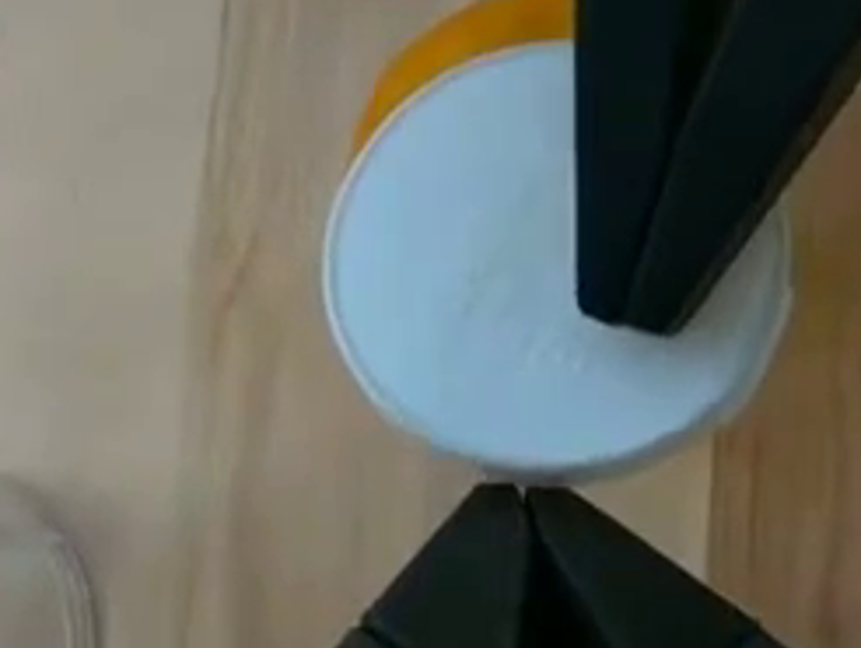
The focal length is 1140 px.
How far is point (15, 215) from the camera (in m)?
0.21
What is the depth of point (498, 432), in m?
0.10
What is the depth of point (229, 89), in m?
0.20
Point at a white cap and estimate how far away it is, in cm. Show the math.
Location: (551, 397)
Edge pixels: (373, 143), (712, 426)
Apparent size = sqrt((712 - 373)^2 + (426 - 143)^2) = 442 px
Actual size ≈ 3.8 cm
Distance from the camera = focal length * actual size / apparent size = 1140 * 3.8 / 442 = 9.8 cm
